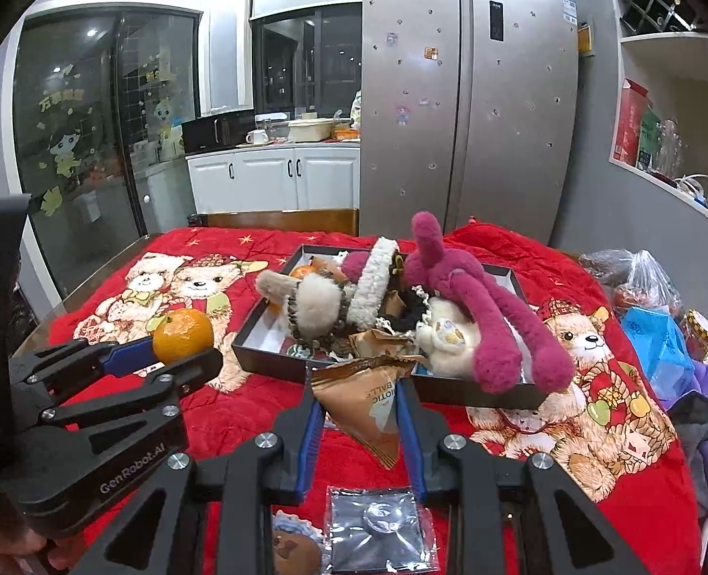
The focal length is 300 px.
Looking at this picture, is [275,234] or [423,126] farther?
[423,126]

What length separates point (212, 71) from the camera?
1688mm

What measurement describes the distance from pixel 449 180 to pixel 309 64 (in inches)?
58.81

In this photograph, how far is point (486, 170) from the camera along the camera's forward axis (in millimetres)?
1074

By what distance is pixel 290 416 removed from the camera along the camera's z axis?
9.1 cm

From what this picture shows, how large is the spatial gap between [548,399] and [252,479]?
0.303 m

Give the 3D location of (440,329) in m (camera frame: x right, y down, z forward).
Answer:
(0.075, 0.036, 0.248)

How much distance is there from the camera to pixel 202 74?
1660mm

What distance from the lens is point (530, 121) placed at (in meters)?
0.897

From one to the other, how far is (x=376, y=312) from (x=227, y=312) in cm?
19.5

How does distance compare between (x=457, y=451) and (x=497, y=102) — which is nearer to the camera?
(x=457, y=451)

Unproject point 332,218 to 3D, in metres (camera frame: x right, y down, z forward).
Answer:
(-0.047, -0.152, 0.636)

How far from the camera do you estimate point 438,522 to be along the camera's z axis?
16.1cm

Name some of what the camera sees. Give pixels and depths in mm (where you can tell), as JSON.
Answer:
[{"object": "box", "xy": [480, 392]}, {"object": "triangular brown snack packet", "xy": [365, 406], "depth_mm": 104}, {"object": "mandarin", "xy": [183, 335], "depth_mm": 144}]

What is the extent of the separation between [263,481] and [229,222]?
2.358ft

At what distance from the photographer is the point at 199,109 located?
1834 millimetres

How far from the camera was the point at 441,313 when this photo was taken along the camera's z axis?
27.9cm

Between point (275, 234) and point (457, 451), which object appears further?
point (275, 234)
